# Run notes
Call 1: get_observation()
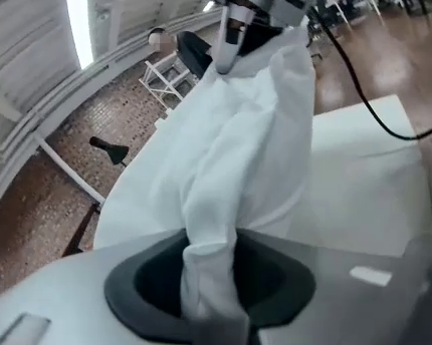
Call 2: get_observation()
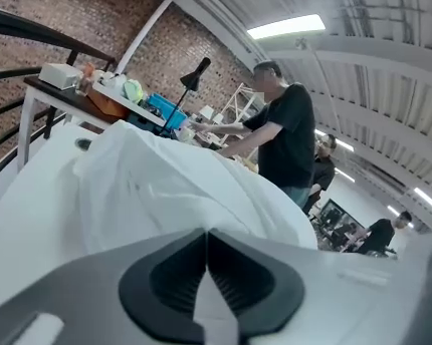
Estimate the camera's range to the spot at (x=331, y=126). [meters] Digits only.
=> 4.00
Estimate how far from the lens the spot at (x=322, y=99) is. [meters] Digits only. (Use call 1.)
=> 1.65
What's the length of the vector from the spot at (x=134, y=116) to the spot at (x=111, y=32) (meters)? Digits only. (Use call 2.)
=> 2.46
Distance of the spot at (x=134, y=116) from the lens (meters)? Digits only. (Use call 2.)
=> 0.63
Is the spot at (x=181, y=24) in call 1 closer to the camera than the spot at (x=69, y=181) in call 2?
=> Nope
